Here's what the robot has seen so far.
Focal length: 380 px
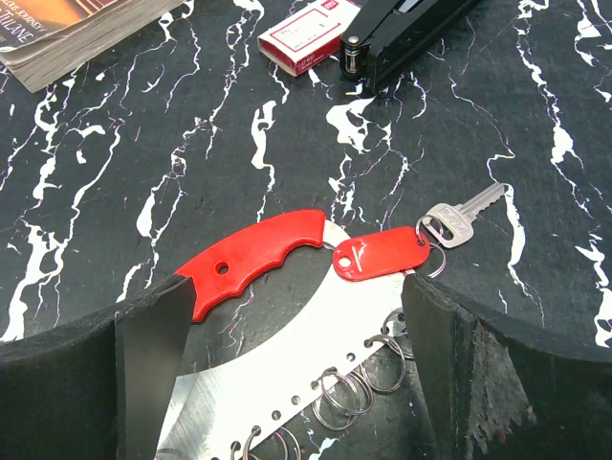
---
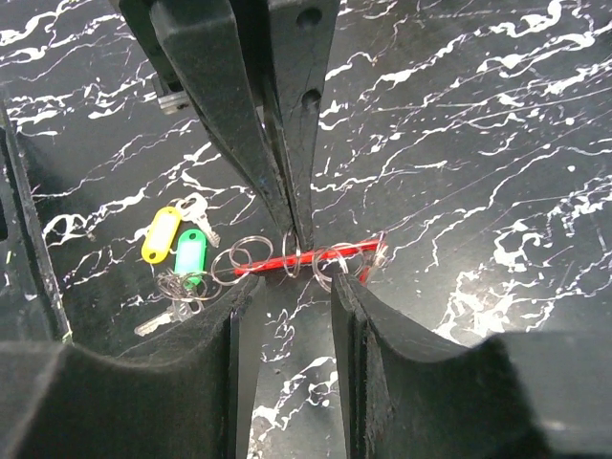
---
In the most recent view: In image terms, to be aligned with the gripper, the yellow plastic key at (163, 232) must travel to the right.
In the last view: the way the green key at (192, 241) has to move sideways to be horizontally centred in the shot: right.
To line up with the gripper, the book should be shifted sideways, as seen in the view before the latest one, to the right.
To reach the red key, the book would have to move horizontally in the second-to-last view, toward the right.
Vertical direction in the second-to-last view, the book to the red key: down.
